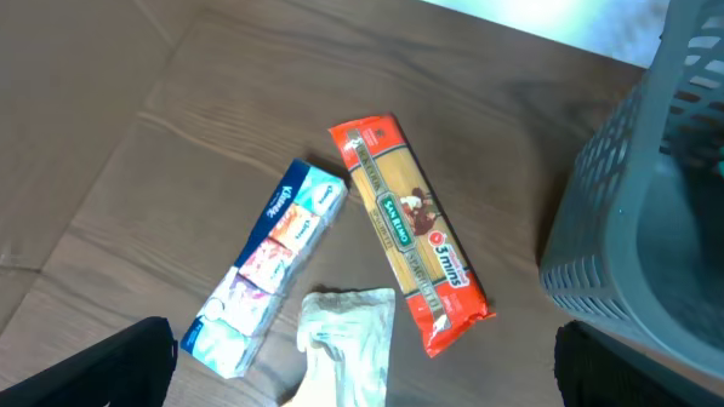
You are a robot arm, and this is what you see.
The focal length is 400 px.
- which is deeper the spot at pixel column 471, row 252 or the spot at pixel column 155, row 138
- The spot at pixel column 155, row 138
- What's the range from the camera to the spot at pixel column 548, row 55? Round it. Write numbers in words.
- Fifty-nine centimetres
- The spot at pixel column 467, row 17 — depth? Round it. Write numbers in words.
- Sixty-two centimetres
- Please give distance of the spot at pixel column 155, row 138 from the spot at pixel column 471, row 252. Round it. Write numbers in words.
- Forty-nine centimetres
